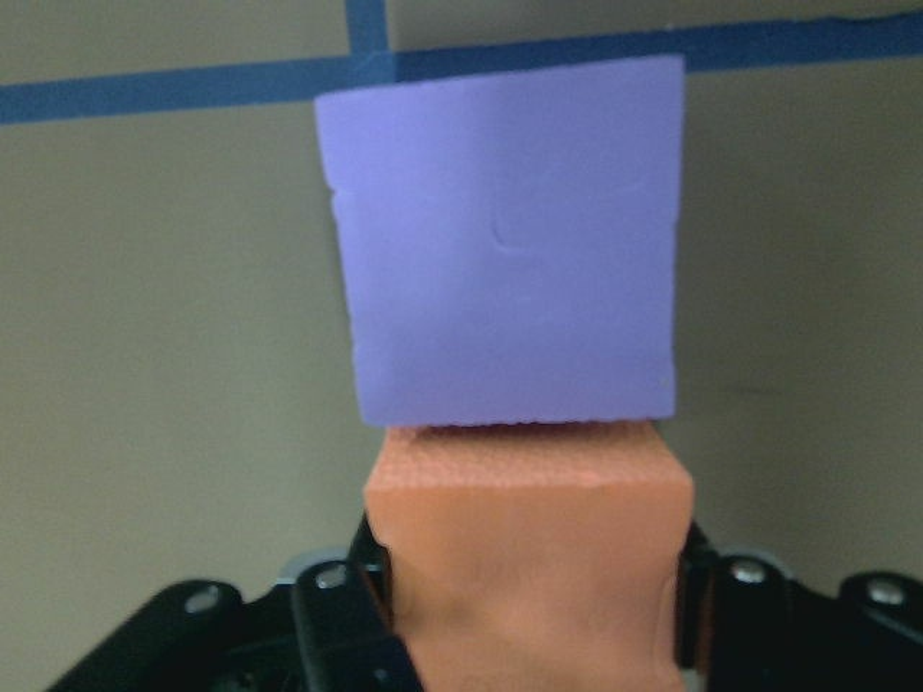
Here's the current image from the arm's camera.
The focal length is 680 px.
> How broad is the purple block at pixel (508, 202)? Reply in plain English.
Something like 5.6 centimetres.
